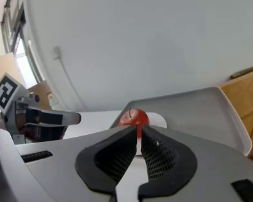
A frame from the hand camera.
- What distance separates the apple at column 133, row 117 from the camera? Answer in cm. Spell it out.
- twenty-five centimetres
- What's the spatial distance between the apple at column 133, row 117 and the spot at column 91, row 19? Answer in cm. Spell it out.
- fifty-seven centimetres
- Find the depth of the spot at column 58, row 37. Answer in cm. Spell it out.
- fifty-six centimetres
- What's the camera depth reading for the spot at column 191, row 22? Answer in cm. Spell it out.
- twenty-eight centimetres
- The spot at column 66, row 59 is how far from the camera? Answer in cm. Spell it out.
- sixty-four centimetres
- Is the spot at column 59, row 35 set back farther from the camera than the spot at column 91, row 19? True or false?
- true
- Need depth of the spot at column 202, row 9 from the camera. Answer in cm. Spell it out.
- twenty-two centimetres
